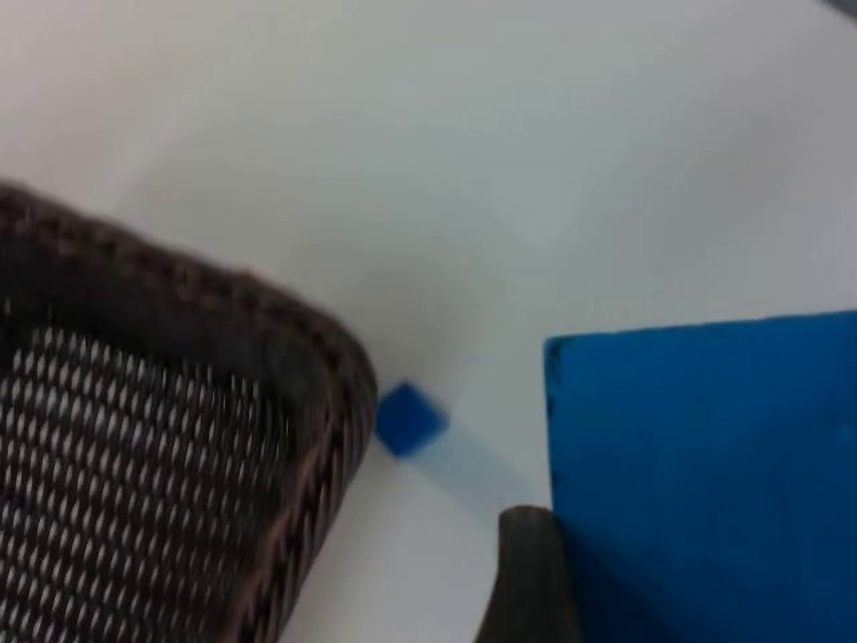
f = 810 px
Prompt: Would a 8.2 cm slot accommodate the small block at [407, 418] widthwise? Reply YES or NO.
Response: YES

